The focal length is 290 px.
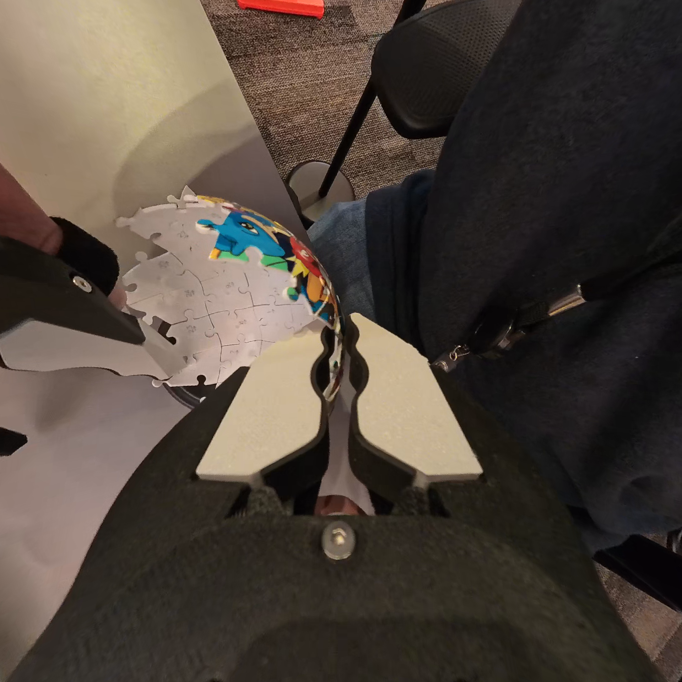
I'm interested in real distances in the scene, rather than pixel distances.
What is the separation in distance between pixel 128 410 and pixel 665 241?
27.9cm

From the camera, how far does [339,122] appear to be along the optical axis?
1010 mm

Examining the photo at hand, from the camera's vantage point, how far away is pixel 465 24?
0.640ft

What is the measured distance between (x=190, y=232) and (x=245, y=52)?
122.9 cm

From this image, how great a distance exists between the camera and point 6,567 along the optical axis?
0.534ft

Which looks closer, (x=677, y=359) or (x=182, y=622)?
(x=182, y=622)

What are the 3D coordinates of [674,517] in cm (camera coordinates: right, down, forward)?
(17.6, 9.3, 15.1)

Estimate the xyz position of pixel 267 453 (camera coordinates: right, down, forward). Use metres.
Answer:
(-0.017, 0.026, 0.067)

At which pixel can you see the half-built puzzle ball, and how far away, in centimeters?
[228,295], 14.3 centimeters

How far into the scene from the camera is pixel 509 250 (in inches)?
5.91

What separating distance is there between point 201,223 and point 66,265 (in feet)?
0.14

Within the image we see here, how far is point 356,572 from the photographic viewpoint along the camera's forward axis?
45 millimetres

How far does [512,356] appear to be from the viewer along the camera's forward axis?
0.552 ft

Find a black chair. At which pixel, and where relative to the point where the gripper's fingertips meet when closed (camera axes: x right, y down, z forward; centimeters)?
(424,74), offset (5.6, -16.8, 4.9)

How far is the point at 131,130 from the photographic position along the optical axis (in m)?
0.20

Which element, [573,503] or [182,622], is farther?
[573,503]

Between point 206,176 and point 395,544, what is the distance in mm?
248

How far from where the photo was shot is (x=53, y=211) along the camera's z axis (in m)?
0.18
